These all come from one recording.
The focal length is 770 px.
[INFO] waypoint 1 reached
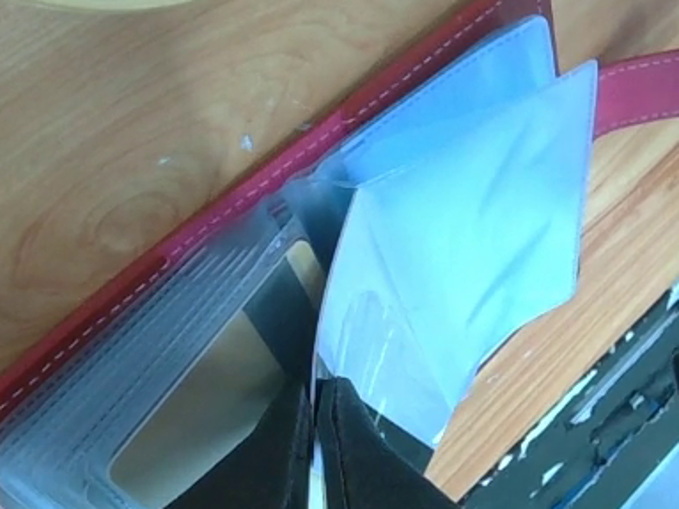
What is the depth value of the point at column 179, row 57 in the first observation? 12.6 cm
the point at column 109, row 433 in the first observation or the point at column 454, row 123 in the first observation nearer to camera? the point at column 109, row 433 in the first observation
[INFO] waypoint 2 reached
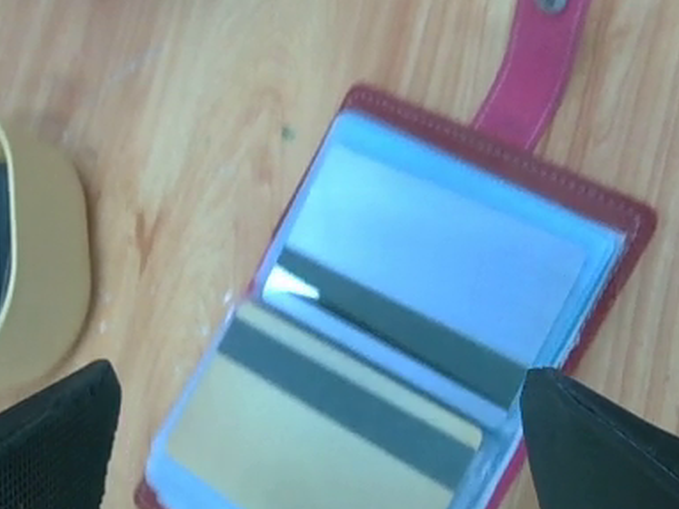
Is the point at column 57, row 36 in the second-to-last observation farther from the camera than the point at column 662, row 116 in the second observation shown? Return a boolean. false
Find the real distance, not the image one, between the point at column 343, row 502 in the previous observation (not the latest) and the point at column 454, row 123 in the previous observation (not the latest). 10.8 cm
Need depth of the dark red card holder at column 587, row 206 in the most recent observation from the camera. 21.1 cm
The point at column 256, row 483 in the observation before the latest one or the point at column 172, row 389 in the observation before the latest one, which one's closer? the point at column 256, row 483 in the observation before the latest one
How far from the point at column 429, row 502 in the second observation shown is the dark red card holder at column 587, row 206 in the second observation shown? 9.1 cm
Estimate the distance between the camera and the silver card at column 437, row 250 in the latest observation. 22.2 cm
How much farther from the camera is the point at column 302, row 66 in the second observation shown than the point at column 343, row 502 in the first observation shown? 18.5 cm
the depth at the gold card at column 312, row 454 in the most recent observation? 21.3 cm
